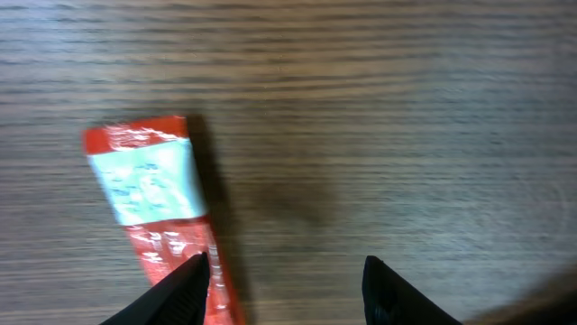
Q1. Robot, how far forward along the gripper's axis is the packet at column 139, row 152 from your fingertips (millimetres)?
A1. 6

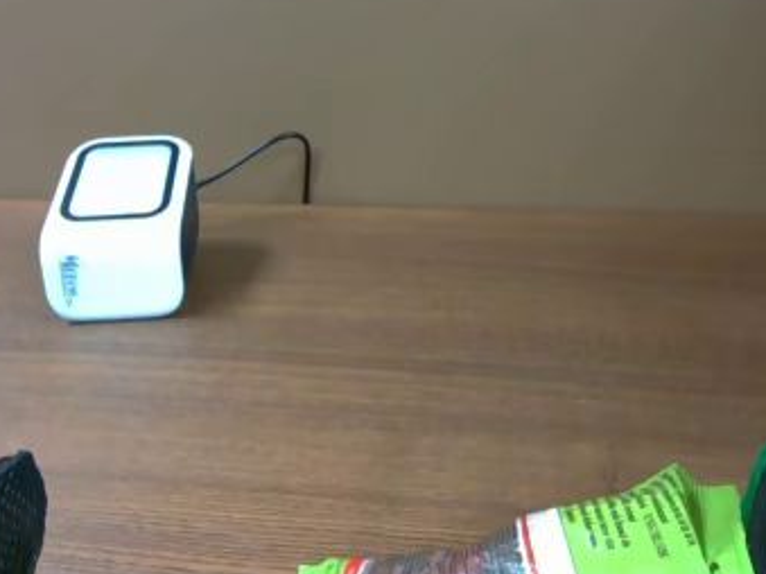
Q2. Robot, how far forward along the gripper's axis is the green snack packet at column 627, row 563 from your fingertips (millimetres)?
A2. 93

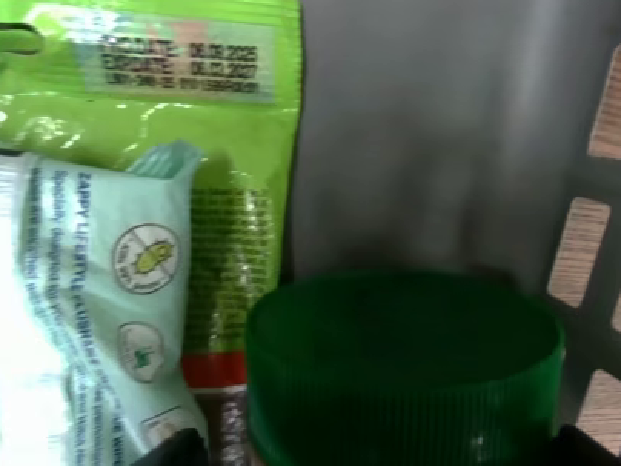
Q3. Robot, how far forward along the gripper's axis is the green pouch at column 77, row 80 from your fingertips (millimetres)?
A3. 41

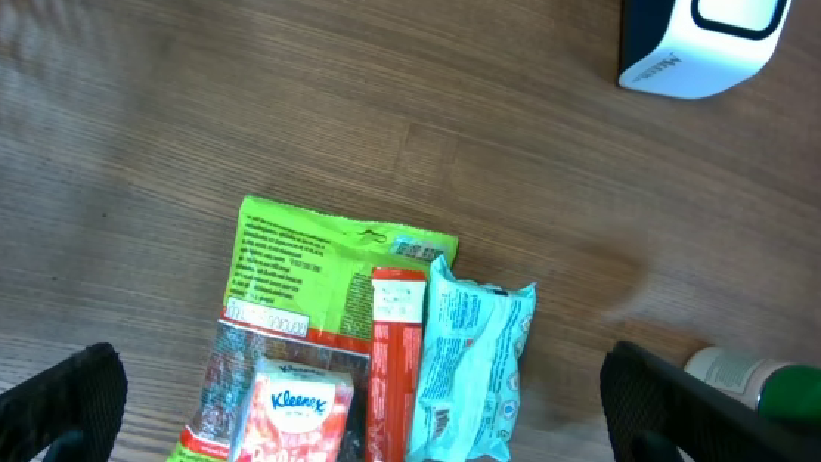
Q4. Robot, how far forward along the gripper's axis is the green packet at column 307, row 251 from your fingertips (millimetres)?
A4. 173

